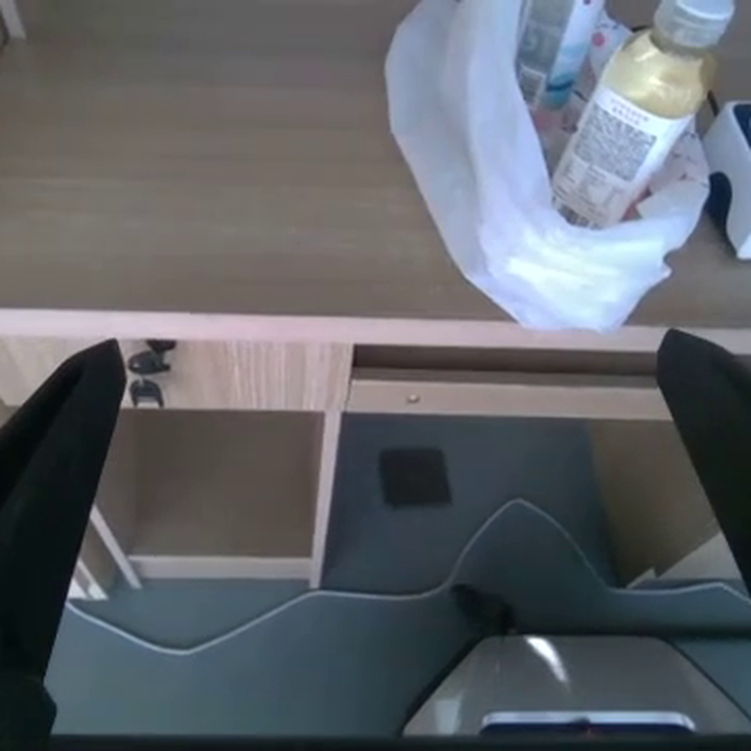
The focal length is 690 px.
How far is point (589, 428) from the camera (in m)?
1.260
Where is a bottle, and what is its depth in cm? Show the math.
Pixel: (649, 94)
Edge pixels: (597, 84), (685, 127)
Size in pixels = √((685 - 597)² + (127 - 84)²) = 98 px
Physical size ≈ 6.2 cm
Depth = focal length × physical size / size in pixels = 690 × 6.2 / 98 = 43.7 cm
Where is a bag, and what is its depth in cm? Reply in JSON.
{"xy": [566, 274], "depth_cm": 42.7}
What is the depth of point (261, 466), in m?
1.061
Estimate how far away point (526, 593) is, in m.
1.097
